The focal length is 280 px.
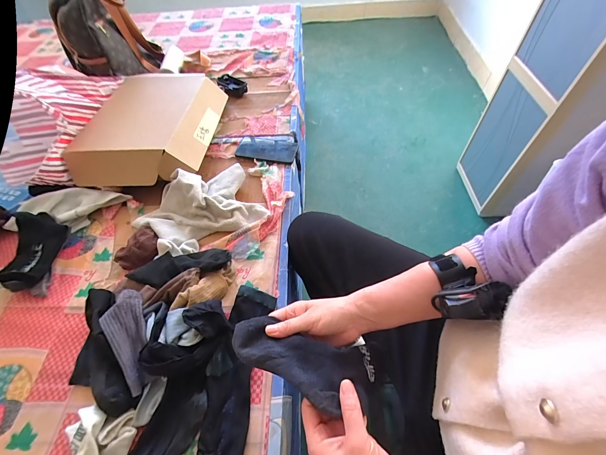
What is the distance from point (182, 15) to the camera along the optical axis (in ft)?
4.026

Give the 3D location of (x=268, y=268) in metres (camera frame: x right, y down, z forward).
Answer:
(-0.071, 0.083, 0.576)

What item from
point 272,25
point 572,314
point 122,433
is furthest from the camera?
point 272,25

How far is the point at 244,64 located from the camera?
1027 mm

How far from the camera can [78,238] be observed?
0.659 m

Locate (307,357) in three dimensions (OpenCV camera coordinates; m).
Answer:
(0.005, 0.152, 0.331)

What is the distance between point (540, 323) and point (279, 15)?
4.262ft

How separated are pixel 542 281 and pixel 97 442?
0.578 metres

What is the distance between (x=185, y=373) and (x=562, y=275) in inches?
19.25

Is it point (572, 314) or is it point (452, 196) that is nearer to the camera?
point (572, 314)

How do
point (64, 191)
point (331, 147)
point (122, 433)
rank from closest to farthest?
1. point (122, 433)
2. point (64, 191)
3. point (331, 147)

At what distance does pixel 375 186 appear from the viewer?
1.385 meters

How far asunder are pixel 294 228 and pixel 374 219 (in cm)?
78.1

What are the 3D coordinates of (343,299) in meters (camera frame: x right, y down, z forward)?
(0.055, 0.096, 0.381)

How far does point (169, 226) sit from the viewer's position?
0.620 metres

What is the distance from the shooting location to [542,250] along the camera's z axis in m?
0.280

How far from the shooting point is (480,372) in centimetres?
32.1

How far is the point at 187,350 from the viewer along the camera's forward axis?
451 mm

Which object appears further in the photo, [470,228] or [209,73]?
[470,228]

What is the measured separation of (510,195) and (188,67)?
131.5 cm

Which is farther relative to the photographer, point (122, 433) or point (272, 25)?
point (272, 25)

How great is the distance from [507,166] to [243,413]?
49.91 inches

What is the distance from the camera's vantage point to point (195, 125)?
74.6 centimetres
